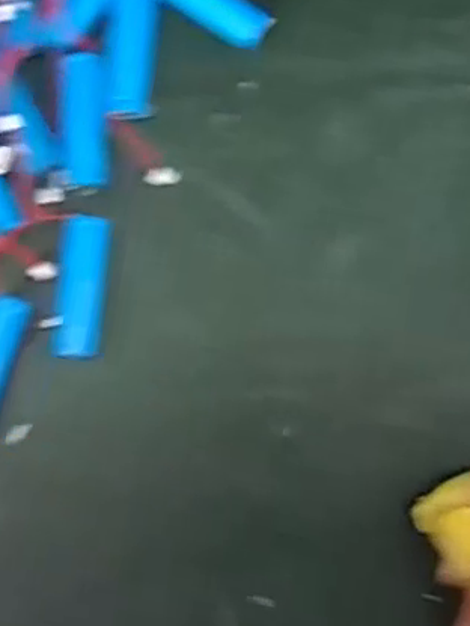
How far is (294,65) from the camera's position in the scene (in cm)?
33.2

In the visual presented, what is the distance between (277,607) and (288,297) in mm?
107

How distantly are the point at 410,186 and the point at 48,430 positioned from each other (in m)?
0.162

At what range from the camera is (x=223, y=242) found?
1.088ft

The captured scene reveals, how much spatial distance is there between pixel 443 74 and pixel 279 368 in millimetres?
127

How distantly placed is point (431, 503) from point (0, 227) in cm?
17.6

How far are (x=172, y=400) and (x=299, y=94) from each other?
0.125 metres

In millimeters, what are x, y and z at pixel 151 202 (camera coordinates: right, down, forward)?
(-32, -42, 331)

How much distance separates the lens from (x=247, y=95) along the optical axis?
331 mm

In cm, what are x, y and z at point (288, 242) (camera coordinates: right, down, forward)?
(2.0, -2.7, 33.0)

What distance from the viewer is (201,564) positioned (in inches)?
12.81

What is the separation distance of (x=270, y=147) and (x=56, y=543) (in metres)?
0.166

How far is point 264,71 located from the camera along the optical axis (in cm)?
33.1

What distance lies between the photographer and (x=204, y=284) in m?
0.333

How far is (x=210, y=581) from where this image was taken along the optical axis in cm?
32.4

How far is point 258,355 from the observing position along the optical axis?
33.0cm

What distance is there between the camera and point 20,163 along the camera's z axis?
0.308 meters

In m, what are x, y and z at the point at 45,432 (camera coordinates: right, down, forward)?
(-0.071, 0.044, 0.331)
